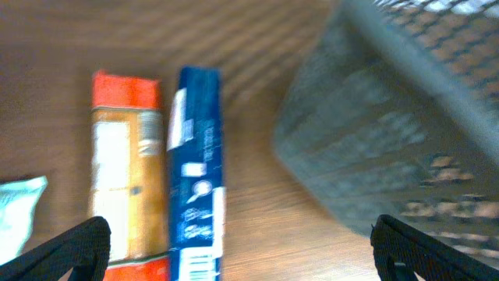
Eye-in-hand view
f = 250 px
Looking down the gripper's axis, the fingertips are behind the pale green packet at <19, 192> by 0.154 m.
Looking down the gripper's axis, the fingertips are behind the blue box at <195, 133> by 0.201 m.
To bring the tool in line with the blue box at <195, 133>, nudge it left.
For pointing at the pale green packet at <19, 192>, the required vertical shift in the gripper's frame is down.
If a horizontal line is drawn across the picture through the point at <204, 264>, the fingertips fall above it.
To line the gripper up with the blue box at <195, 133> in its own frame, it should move 0.064 m to the left and 0.052 m down.
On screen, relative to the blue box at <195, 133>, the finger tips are lower.
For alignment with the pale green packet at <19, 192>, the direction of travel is left.
